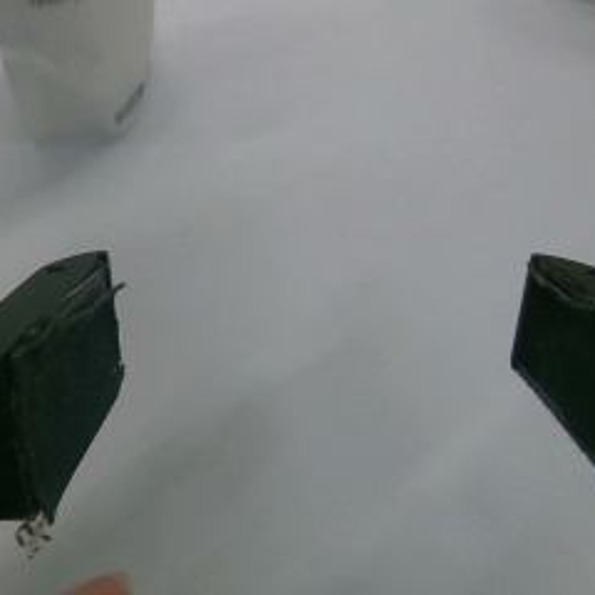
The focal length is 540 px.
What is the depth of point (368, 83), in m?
0.234
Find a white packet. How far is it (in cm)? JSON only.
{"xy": [75, 43], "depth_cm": 16.3}
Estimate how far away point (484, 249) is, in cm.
18.9
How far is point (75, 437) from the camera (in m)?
0.085
